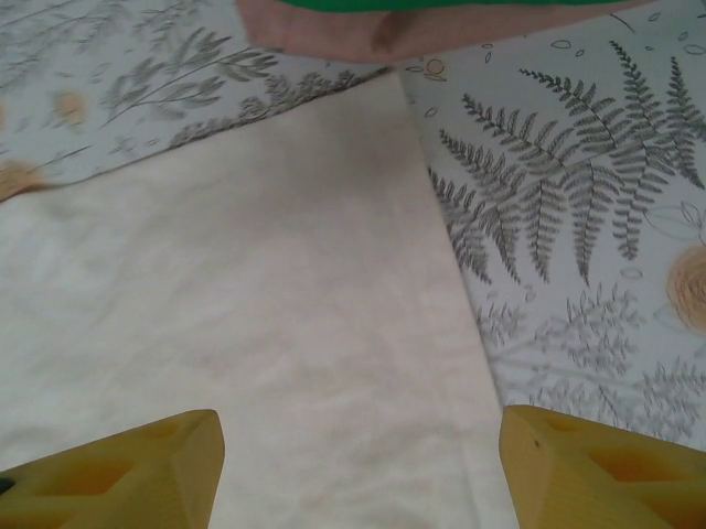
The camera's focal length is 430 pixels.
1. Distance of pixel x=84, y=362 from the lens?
19.9cm
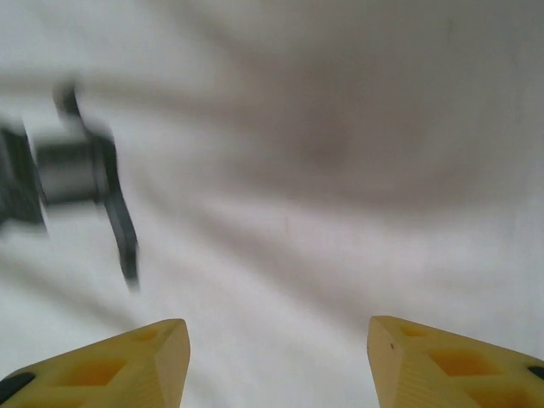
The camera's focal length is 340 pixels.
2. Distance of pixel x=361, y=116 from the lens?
14.7cm
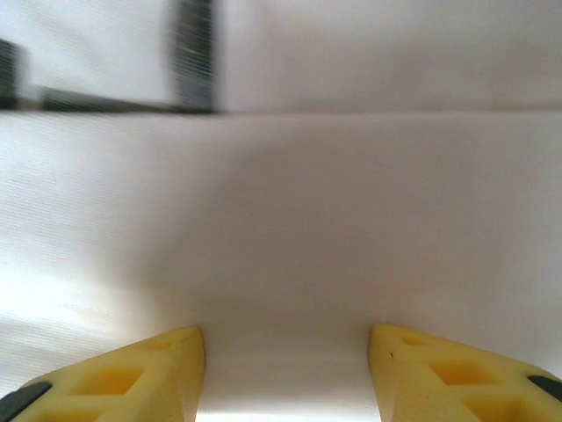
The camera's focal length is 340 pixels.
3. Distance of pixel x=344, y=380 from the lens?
9.7cm
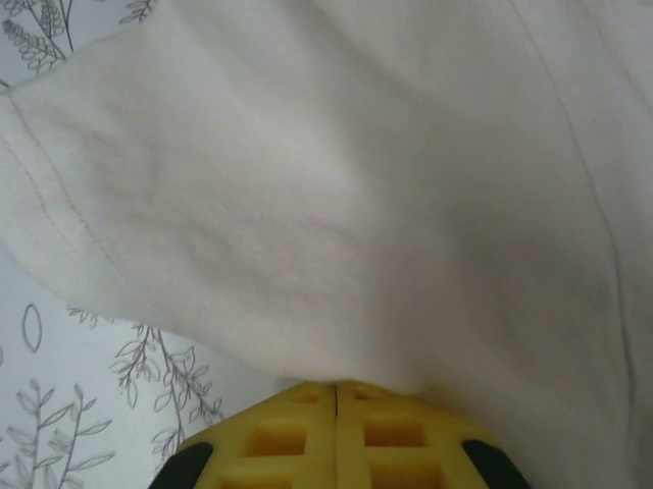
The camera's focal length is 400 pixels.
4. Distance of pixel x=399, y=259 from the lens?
9.4cm
